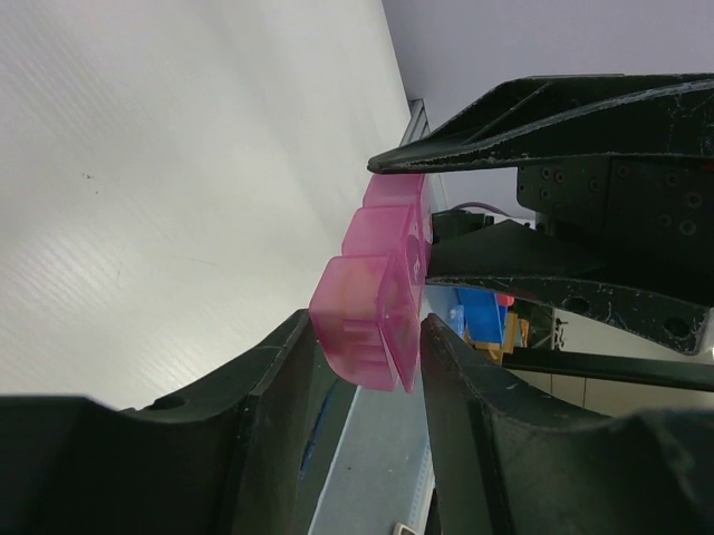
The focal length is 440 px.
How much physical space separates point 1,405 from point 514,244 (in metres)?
0.190

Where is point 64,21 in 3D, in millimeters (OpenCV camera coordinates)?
(-155, -128, 224)

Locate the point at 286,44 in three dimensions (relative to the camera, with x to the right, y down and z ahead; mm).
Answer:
(-71, -208, 401)

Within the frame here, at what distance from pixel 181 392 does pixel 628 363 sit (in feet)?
16.295

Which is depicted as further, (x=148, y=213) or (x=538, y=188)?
(x=148, y=213)

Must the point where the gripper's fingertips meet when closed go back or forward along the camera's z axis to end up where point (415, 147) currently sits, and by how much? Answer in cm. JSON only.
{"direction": "forward", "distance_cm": 2.6}

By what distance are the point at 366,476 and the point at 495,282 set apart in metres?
0.491

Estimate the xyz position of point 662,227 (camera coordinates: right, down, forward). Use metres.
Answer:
(0.107, -0.014, 0.154)

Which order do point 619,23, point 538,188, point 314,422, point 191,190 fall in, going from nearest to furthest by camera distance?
point 538,188 < point 191,190 < point 314,422 < point 619,23

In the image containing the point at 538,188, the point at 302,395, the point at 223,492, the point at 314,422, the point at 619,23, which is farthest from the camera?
the point at 619,23

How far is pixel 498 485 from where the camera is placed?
0.197 feet

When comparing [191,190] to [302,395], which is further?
[191,190]

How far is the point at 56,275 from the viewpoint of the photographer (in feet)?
0.737

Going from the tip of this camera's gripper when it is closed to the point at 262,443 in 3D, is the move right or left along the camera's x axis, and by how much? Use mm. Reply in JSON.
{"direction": "left", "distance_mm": 19}

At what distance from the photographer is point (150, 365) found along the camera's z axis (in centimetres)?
27.8

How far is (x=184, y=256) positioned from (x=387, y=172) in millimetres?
190

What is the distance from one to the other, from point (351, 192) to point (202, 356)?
11.19 inches

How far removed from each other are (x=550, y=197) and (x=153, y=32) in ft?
0.848

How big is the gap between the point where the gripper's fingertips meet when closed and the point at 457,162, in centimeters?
6.8

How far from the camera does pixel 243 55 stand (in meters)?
0.349

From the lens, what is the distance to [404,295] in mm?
137

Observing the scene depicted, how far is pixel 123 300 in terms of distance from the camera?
260mm

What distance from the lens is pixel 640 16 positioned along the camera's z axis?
571 millimetres

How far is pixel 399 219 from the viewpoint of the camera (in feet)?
0.486

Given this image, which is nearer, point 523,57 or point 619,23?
point 619,23

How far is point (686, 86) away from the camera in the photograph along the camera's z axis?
0.123 m

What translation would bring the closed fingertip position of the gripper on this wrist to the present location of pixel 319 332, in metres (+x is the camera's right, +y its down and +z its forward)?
(-0.014, 0.000, -0.021)
